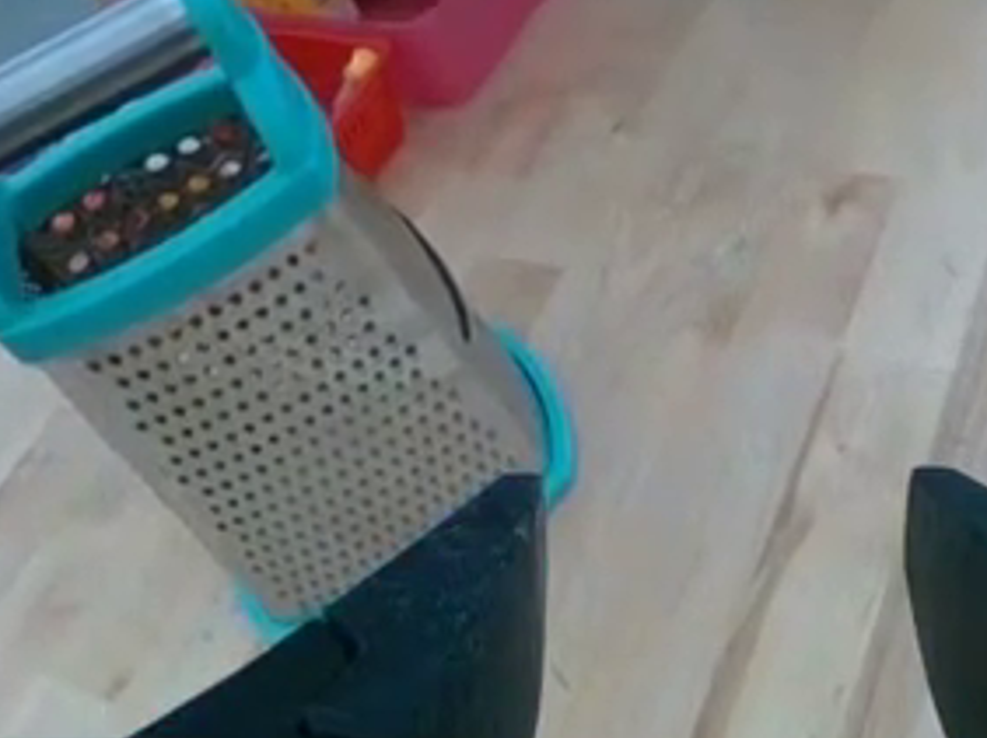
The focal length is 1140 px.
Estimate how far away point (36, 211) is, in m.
0.364
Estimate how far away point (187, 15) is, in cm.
30.9
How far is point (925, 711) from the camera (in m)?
0.372
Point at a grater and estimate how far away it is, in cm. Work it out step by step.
Pixel: (141, 225)
Endpoints: (82, 414), (359, 183)
Size in the image = √((359 - 82)² + (414 - 183)²) = 361 px
True size ≈ 11.1 cm
Distance = focal length · true size / size in the image = 1140 · 11.1 / 361 = 35.1 cm
